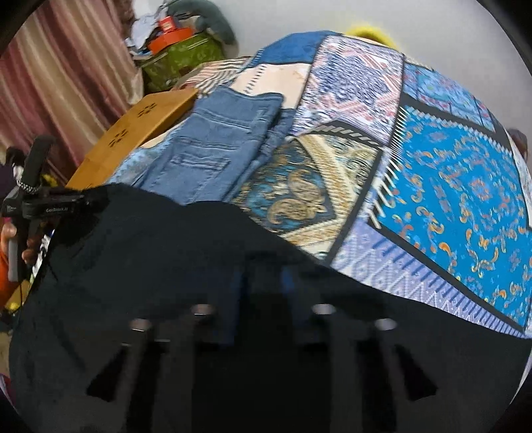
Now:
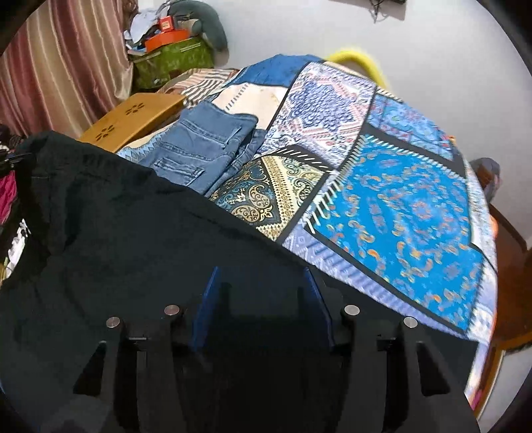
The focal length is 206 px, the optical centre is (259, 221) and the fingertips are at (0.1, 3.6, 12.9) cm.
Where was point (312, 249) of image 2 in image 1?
[379, 250]
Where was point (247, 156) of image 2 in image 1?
[278, 139]
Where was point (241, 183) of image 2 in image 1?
[278, 169]
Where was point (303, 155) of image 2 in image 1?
[347, 130]
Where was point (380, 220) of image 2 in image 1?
[446, 205]
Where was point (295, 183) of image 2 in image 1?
[347, 164]
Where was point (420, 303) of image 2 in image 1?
[489, 302]
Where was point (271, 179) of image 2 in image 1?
[316, 161]
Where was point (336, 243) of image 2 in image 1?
[405, 238]
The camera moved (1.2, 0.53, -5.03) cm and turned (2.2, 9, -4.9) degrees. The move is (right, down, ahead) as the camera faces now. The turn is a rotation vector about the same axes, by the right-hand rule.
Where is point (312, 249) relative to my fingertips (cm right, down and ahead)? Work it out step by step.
Match in image 1: (379, 250)
Lens distortion: too large to triangulate
Depth by eye ≈ 18.7 cm
Right of the camera = (x - centre x) × depth / focal length = (312 - 259) × 18.7 / 206 = 4.8 cm
Down from the camera = (y - centre y) × depth / focal length = (249 - 221) × 18.7 / 206 = 2.5 cm
From the fingertips = (right, down, depth) - fingertips = (4.8, 2.5, 18.7) - (0.1, 3.6, 12.9) = (4.7, -1.1, 5.8) cm
Would closing now pinch that exact spot? no
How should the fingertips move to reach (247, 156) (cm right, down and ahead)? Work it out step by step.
Match in image 1: (278, 139)
Lens distortion: small
Without the rotation = (278, 139) rotated by (-2.2, -9, 4.9) degrees = (252, 149)
Disparity in y = 149 - 156 = -7 px, too small to triangulate
Depth by eye ≈ 29.7 cm
Right of the camera ≈ -1.9 cm
Down from the camera ≈ -9.8 cm
From the fingertips = (right, down, depth) - fingertips = (-1.9, -9.8, 29.7) - (0.1, 3.6, 12.9) = (-2.0, -13.4, 16.8) cm
Would closing now pinch that exact spot? no
